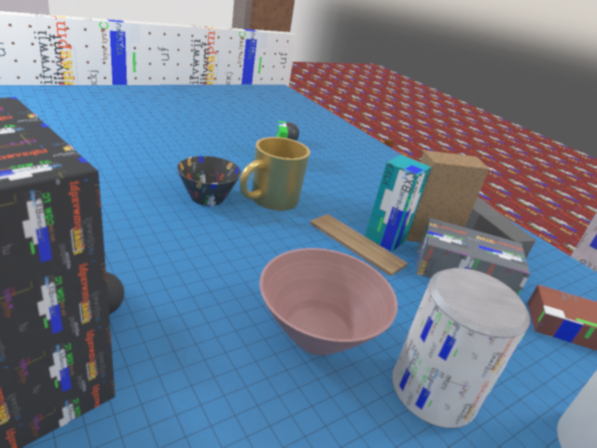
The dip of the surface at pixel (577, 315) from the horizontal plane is 0°.
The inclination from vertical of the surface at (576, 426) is 0°.
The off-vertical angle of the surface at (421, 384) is 0°.
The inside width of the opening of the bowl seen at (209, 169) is 8.0 cm.
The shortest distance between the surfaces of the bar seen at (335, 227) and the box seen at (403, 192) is 0.5 cm.
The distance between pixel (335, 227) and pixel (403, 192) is 10.4 cm.
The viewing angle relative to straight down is 59°.
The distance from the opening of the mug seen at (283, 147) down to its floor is 7.4 cm.
